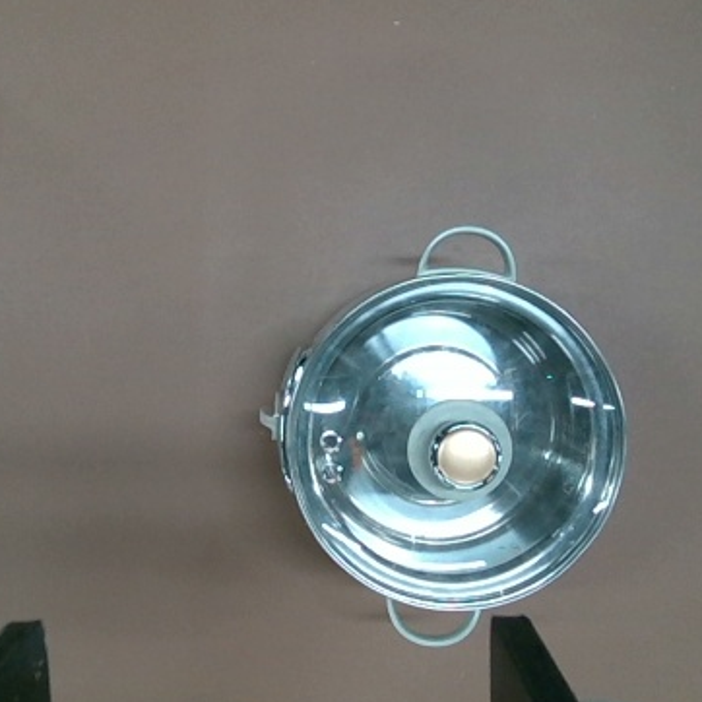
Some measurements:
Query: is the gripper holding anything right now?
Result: No, the jaws are open with nothing held between them.
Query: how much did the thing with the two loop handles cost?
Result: can't tell from the photo
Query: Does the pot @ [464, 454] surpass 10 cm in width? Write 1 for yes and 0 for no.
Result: 1
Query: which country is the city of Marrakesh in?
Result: Morocco
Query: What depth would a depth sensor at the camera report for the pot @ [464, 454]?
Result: Somewhere near 48.7 cm.
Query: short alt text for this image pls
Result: Lidded metal pot on a brown surface, from above
